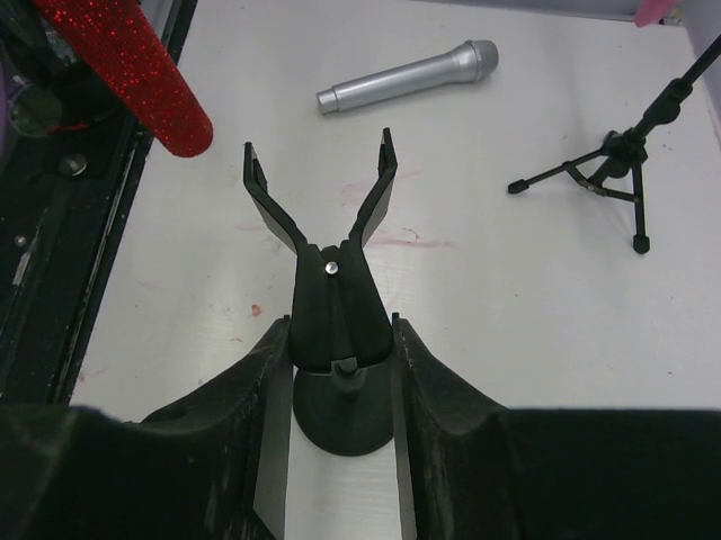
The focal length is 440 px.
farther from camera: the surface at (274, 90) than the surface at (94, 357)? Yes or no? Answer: yes
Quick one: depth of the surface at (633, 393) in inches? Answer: 17.1 inches
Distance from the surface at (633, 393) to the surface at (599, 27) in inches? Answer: 20.4 inches
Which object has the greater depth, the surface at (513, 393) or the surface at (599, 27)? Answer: the surface at (599, 27)
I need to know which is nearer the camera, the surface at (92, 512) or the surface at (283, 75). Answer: the surface at (92, 512)
